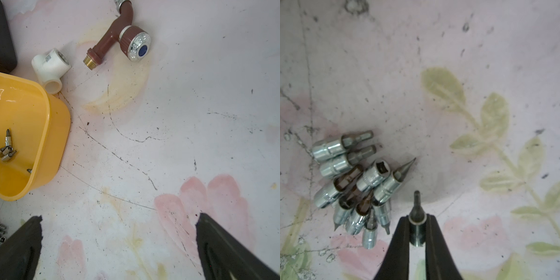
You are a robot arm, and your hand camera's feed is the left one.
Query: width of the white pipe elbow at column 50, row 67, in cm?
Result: 5.8 centimeters
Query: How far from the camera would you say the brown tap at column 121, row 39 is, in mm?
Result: 229 millimeters
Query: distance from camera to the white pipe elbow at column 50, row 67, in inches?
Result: 10.6 inches
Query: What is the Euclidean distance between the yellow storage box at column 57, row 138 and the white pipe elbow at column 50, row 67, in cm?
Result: 11.2 centimeters
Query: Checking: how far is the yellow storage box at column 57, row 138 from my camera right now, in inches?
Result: 9.7 inches
